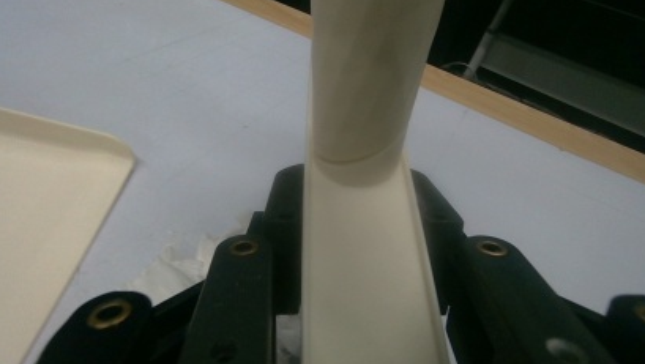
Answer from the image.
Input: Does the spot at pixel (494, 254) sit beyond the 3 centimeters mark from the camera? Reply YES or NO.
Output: YES.
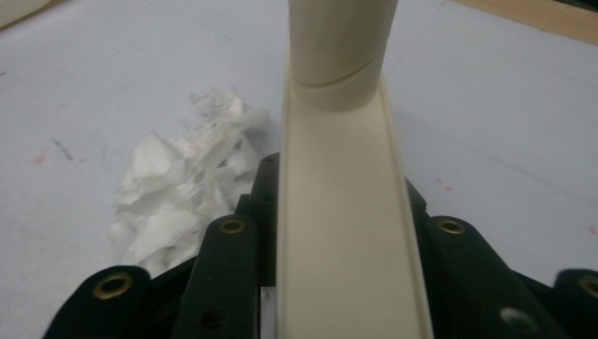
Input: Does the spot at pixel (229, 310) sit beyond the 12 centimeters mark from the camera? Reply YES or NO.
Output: NO.
